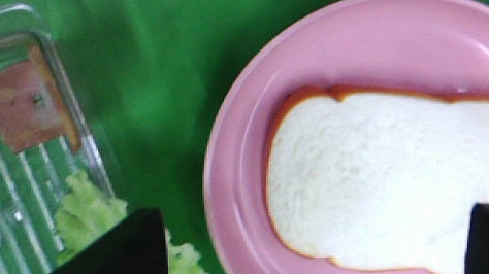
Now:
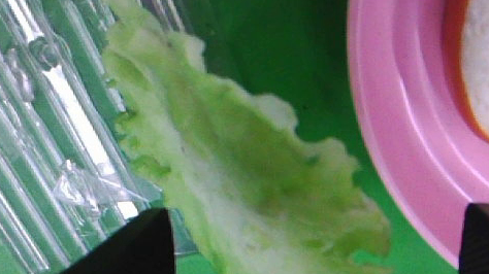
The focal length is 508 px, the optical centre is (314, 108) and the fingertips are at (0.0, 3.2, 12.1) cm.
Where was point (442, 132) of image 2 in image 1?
[265, 247]
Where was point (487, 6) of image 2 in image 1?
[277, 176]
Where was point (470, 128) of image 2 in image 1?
[279, 243]
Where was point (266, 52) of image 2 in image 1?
[159, 207]
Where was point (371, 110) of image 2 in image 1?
[218, 234]
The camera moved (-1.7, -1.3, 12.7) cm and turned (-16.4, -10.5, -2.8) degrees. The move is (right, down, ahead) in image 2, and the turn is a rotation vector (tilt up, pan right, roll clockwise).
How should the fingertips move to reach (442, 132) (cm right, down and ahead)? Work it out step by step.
Match in image 1: (265, 247)
Lens distortion: small
Without the rotation = (265, 247) rotated by (16.4, 10.5, 2.8) degrees = (356, 98)
Parallax in x = 356 − 442 = -86 px
Pixels from centre = 356 − 314 = 42 px
Depth = (focal length × move right − pixels from centre × move ahead) / parallax = (508 × (-1.7) − 42 × 12.7) / (-86) = (-863.6 − 533.4) / (-86) = -1397 / (-86) = 16.2 cm
Right of the camera = (x − centre x) × depth / focal length = (442 − 314) × 16.2 / 508 = 4.1 cm
Down from the camera = (y − centre y) × depth / focal length = (132 − 108) × 16.2 / 508 = 0.8 cm
Offset = (right, down, depth) − fingertips = (4.1, 0.8, 16.2) − (0.0, 3.2, 12.1) = (4.1, -2.4, 4.1) cm
Would closing now pinch that exact spot? no
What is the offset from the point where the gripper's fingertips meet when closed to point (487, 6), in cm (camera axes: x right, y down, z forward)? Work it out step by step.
Match in image 1: (277, 176)
Lens distortion: small
Without the rotation = (277, 176) rotated by (16.4, 10.5, 2.8) degrees = (371, 30)
Parallax in x = 371 − 487 = -116 px
Pixels from centre = 371 − 314 = 57 px
Depth = (focal length × move right − pixels from centre × move ahead) / parallax = (508 × (-1.7) − 57 × 12.7) / (-116) = (-863.6 − 723.9) / (-116) = -1587.5 / (-116) = 13.7 cm
Right of the camera = (x − centre x) × depth / focal length = (487 − 314) × 13.7 / 508 = 4.7 cm
Down from the camera = (y − centre y) × depth / focal length = (6 − 108) × 13.7 / 508 = -2.8 cm
Offset = (right, down, depth) − fingertips = (4.7, -2.8, 13.7) − (0.0, 3.2, 12.1) = (4.7, -6.0, 1.6) cm
Would closing now pinch that exact spot? no
